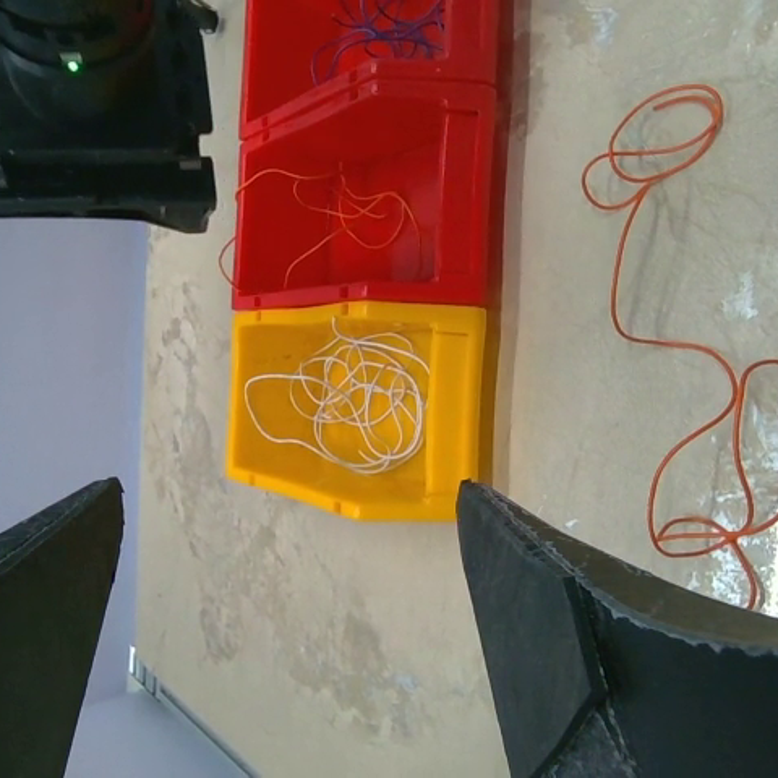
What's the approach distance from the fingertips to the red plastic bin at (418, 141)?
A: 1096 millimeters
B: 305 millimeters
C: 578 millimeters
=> B
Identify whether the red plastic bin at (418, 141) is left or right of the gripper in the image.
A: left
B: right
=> B
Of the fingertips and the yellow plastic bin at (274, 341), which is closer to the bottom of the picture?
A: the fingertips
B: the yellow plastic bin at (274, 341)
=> A
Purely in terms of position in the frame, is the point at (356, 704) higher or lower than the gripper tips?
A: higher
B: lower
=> B
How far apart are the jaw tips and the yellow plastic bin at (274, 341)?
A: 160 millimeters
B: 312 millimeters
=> B
